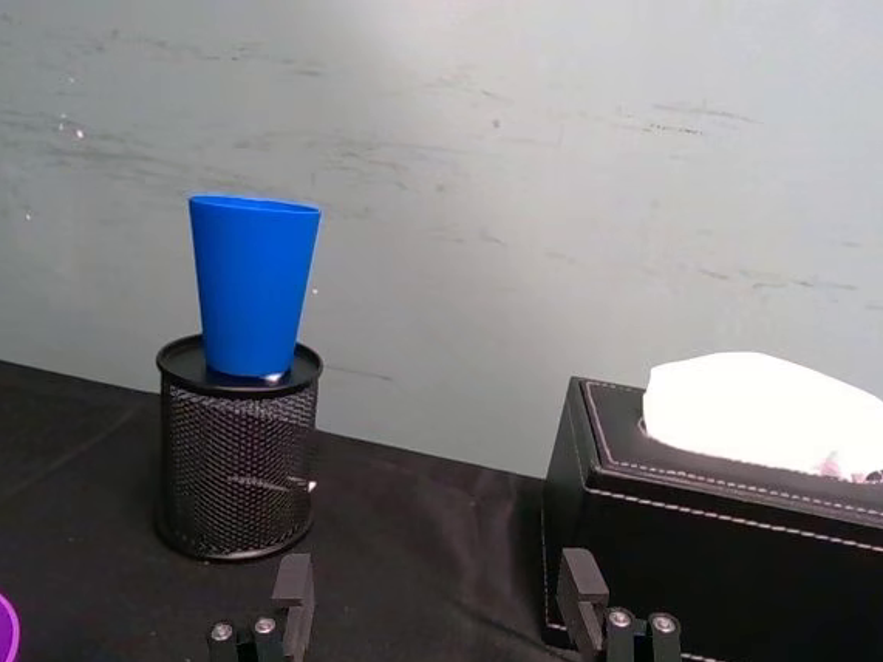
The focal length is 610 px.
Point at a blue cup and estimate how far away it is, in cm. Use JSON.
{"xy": [254, 243], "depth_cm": 27.0}
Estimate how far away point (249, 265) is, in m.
0.274
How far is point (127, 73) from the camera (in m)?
0.696
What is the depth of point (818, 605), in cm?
24.1
